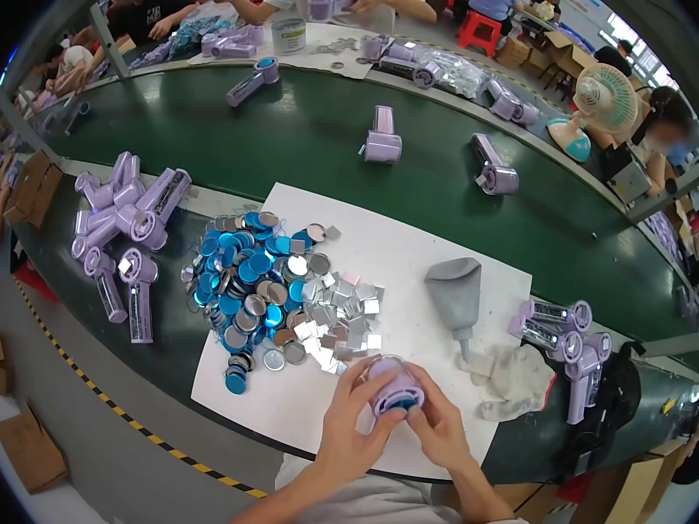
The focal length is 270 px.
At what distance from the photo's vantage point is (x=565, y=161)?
519 millimetres

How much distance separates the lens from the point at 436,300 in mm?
363

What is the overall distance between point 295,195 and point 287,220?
1.75 inches

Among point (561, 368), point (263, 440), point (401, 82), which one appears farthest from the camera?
point (401, 82)

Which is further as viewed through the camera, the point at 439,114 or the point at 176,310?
the point at 439,114

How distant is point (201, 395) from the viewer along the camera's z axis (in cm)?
31.8

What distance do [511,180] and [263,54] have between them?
0.73 m

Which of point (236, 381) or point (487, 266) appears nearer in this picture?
point (236, 381)

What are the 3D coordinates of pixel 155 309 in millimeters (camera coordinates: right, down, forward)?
(-328, 74, 358)

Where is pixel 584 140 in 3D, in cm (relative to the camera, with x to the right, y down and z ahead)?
(69.5, -38.0, 50.2)

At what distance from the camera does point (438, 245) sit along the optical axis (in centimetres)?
40.4

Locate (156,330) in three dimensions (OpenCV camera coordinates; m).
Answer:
(-0.322, 0.108, 0.350)

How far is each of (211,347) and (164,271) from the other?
160 mm

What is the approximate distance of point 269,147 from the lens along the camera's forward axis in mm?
1067

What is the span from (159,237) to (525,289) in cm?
62.8

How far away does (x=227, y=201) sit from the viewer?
1.310 feet

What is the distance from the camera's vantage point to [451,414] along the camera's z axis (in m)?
0.24

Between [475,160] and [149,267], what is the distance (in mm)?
642

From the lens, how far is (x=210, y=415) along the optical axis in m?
0.31

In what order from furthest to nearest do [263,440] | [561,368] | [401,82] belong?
[401,82]
[561,368]
[263,440]

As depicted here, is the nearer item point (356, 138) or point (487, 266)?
point (487, 266)

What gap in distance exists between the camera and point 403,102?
0.55 meters

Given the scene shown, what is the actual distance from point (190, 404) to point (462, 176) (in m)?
0.62
